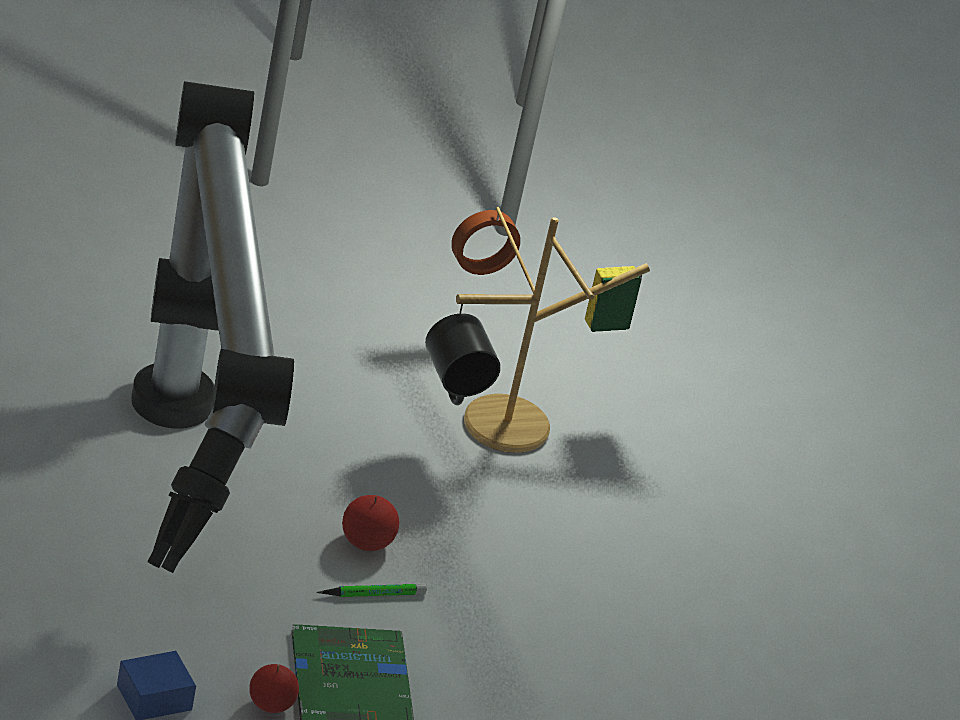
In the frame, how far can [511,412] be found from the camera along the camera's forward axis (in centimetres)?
461.2

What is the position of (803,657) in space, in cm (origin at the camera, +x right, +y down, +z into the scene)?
(42.6, 39.1, 434.7)

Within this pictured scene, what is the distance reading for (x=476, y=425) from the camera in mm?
4600

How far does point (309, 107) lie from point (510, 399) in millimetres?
821

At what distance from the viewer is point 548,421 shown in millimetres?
4639

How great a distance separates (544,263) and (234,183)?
454mm

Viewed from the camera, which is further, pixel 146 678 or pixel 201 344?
pixel 201 344

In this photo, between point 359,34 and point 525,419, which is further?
point 359,34

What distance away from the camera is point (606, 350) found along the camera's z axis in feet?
15.83

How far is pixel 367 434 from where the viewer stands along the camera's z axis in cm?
456.2

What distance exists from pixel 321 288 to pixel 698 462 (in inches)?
24.33

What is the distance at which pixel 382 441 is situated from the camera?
455.5 cm

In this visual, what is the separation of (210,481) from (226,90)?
552 millimetres

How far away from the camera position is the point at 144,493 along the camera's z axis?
4.37 meters

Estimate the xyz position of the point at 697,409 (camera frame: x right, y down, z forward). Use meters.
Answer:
(0.313, 0.071, 4.748)

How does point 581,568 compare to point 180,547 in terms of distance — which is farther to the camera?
point 581,568

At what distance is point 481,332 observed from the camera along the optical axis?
4.46 m
